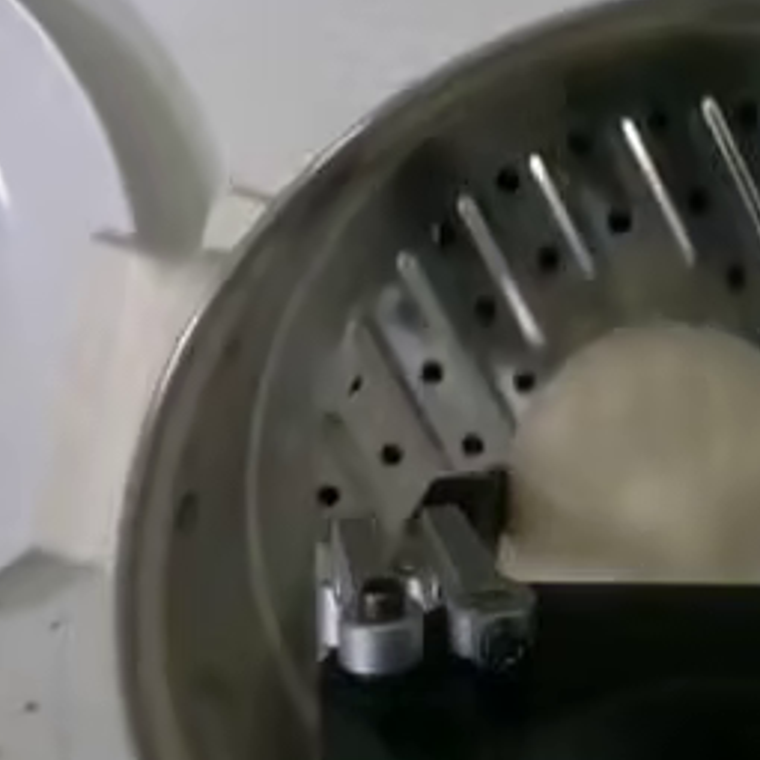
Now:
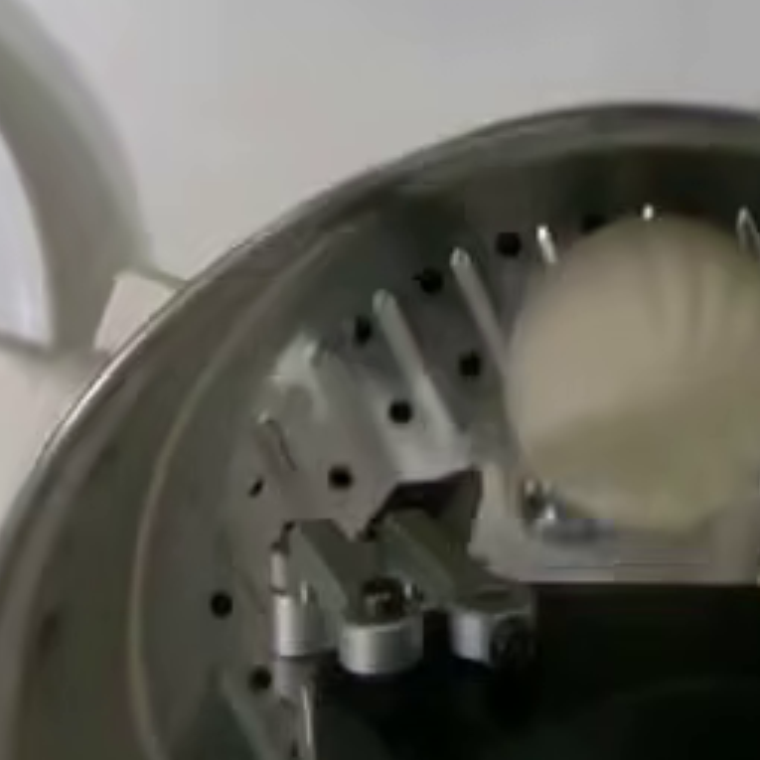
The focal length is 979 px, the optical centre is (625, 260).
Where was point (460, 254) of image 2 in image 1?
[533, 156]
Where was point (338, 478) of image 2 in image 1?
[430, 372]
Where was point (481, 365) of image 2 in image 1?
[558, 261]
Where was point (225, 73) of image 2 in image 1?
[283, 16]
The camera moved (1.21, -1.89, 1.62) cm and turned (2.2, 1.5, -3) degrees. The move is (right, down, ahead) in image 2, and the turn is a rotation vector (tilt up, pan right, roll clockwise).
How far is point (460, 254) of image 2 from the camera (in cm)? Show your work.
Same point in image 1: (533, 156)
Lens distortion: small
Without the rotation = (533, 156) rotated by (-2.2, -1.5, 3) degrees = (512, 188)
Disparity in y = 188 − 254 = -66 px
Pixels from centre = 188 − 260 = -72 px
Depth = (focal length × move down − pixels from centre × move ahead) ÷ disparity = (979 × (-1.89) − (-72) × 1.62) ÷ (-66) = (-1850.31 − (-116.64)) ÷ (-66) = -1733.67 ÷ (-66) = 26.3 cm
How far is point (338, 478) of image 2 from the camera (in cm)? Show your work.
Same point in image 1: (430, 372)
Lens distortion: small
Without the rotation = (430, 372) rotated by (-2.2, -1.5, 3) degrees = (396, 400)
Disparity in y = 400 − 478 = -78 px
Pixels from centre = 400 − 260 = 140 px
Depth = (focal length × move down − pixels from centre × move ahead) ÷ disparity = (979 × (-1.89) − 140 × 1.62) ÷ (-78) = (-1850.31 − 226.8) ÷ (-78) = -2077.11 ÷ (-78) = 26.6 cm
